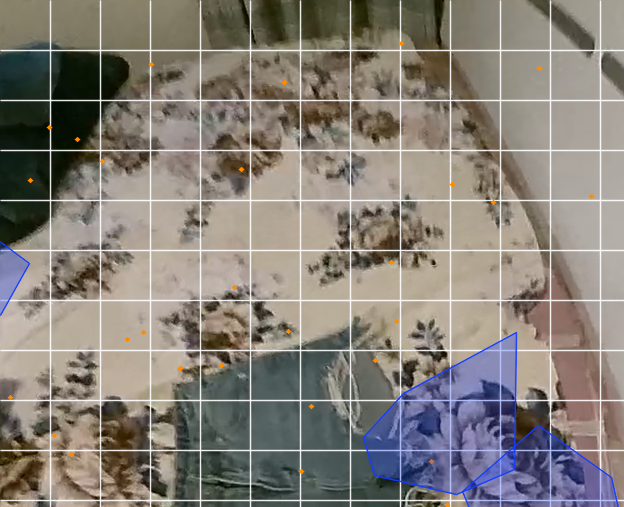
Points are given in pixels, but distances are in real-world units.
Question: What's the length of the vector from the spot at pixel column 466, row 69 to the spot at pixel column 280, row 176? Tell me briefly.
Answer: Looks like 75.7cm.

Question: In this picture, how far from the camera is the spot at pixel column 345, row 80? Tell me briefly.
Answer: It's roughly 159.9cm from the lens.

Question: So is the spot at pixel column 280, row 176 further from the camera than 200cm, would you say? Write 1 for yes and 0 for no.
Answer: 0

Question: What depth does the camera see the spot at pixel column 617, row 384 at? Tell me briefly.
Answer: 79.7cm, roughly.

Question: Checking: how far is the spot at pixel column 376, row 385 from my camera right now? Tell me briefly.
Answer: About 81.5cm.

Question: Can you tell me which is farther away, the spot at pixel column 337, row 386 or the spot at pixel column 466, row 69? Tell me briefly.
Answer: The spot at pixel column 466, row 69 is further.

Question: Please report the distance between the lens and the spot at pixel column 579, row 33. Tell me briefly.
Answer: 95.3cm, roughly.

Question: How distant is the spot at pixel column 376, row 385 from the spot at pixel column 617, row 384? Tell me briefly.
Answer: Around 39.8cm.

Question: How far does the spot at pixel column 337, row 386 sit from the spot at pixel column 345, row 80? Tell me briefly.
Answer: About 105.1cm.

